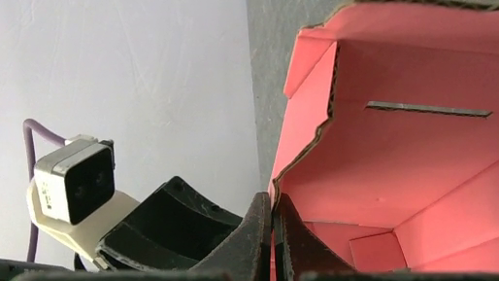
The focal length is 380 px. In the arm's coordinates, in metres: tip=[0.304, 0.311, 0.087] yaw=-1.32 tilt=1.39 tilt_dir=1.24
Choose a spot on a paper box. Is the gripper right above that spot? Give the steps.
Paper box: pixel (433, 151)
Where the gripper would land: (417, 187)
Offset right in the image ≈ 0.016 m
Offset up in the image ≈ 0.022 m
Image right, in the arm's axes = (cos(yaw), sin(yaw)) = (cos(-1.32), sin(-1.32)) = (0.248, -0.969)
Image up, in the arm's axes = (-sin(yaw), cos(yaw)) = (0.969, 0.248)
Move = offset right × image right + offset up × image up = 0.016 × (0.248, -0.969) + 0.022 × (0.969, 0.248) = (0.025, -0.010) m
Goal = tip + move = (0.304, 0.311) + (0.025, -0.010) = (0.329, 0.301) m
Distance to move = √(0.025² + (-0.010)²) = 0.027 m
Lined up (within 0.02 m)? 0.027 ≥ 0.02, so no
